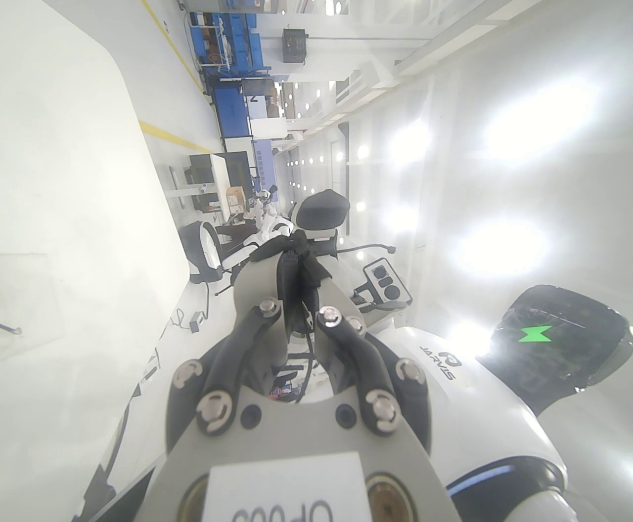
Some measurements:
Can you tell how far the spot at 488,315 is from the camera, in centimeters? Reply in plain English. Seen from the camera, the spot at 488,315 lies at a depth of 299.8 centimeters.
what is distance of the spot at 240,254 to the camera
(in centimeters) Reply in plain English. Measured from the camera, the spot at 240,254 is 244.0 centimeters away.
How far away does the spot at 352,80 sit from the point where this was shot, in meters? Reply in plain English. The distance between the lens and the spot at 352,80 is 4.351 meters.
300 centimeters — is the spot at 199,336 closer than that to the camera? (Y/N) Y
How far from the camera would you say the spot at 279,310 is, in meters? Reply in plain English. Relative to the camera, the spot at 279,310 sits at a depth of 0.103 meters.
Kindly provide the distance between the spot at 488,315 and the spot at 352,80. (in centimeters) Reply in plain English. The spot at 488,315 and the spot at 352,80 sit about 476.4 centimeters from each other.
